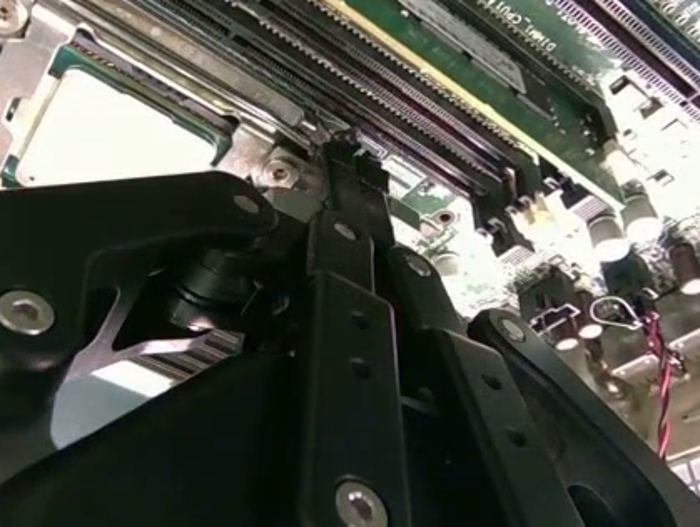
<question>What is the direct line distance between the surface at (x=416, y=357) and the surface at (x=71, y=81)?</question>
<answer>0.095 m</answer>
<question>Which has the larger depth value, the surface at (x=416, y=357) or the surface at (x=71, y=81)?</question>
<answer>the surface at (x=71, y=81)</answer>
<question>What is the depth value of the surface at (x=555, y=524)?</question>
<answer>0.074 m</answer>
<question>More than 0.2 m between the camera and the surface at (x=438, y=296)? Write 1 for yes and 0 for no.</question>
<answer>0</answer>
<question>The surface at (x=525, y=178) and the surface at (x=649, y=77): which one is nearer to the camera?</question>
<answer>the surface at (x=649, y=77)</answer>
